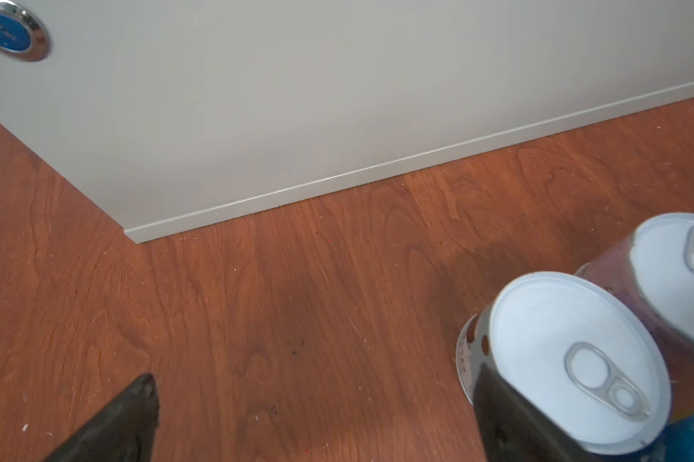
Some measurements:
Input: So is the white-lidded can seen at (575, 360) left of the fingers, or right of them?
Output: right
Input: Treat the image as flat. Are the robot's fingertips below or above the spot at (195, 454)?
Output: above
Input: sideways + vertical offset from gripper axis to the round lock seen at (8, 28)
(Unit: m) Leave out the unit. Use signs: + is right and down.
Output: -0.131, -0.089
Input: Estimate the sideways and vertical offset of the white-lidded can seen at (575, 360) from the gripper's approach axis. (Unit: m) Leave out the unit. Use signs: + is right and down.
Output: 0.125, 0.044
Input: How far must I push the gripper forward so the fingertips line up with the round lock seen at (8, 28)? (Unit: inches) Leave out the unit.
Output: 3.8
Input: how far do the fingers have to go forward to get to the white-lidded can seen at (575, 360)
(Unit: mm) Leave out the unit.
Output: 43
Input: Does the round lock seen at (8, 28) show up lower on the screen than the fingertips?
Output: no
